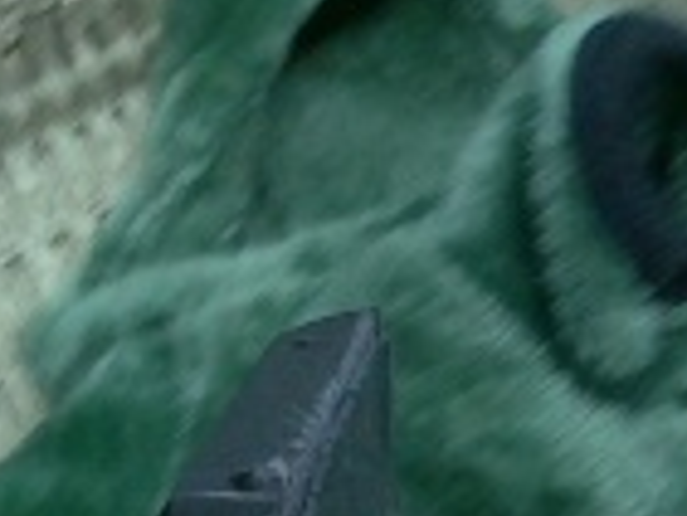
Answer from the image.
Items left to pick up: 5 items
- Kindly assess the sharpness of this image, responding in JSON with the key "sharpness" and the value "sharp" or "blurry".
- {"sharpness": "blurry"}
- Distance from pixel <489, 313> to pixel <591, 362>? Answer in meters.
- Roughly 0.017 metres.
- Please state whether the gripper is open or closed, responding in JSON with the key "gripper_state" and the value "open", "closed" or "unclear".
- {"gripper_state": "unclear"}
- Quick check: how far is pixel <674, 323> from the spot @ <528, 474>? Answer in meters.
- Roughly 0.032 metres.
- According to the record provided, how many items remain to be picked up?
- There are 5 items left to pick up.
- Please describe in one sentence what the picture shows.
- The picture shows a close view of soft, fuzzy green material with a dark rounded shape at the right, a dark angular gripper part at the bottom, and a pale textured surface at the left.
